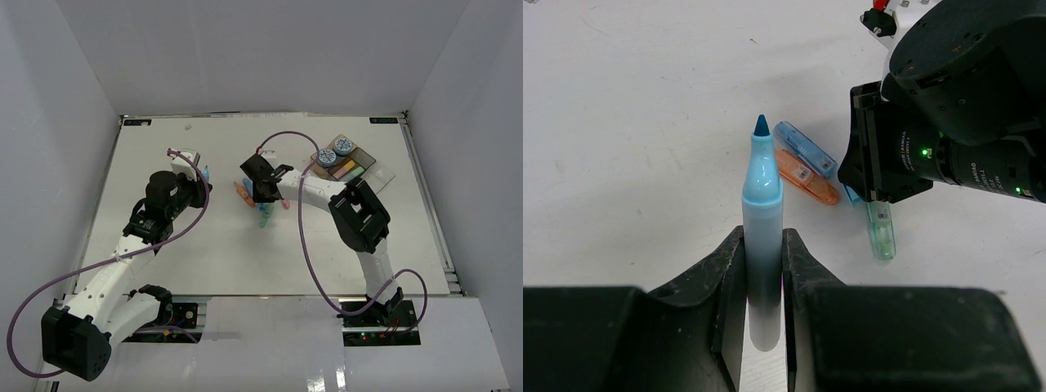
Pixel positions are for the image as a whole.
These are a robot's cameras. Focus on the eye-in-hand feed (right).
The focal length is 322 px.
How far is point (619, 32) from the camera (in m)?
0.386
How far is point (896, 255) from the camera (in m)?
0.358
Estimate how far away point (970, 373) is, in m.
0.029
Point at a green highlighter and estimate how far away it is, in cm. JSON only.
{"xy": [882, 232], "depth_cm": 35.4}
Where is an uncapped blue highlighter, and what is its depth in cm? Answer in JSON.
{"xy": [762, 183], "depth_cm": 10.5}
